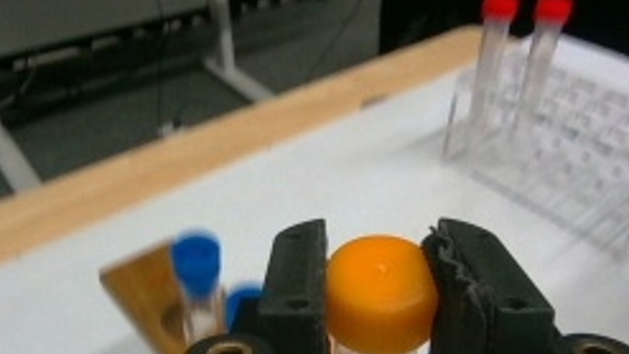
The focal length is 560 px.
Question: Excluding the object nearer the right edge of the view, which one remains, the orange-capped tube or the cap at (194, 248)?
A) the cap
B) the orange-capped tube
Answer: A)

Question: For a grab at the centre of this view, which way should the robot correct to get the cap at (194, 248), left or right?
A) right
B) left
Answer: B)

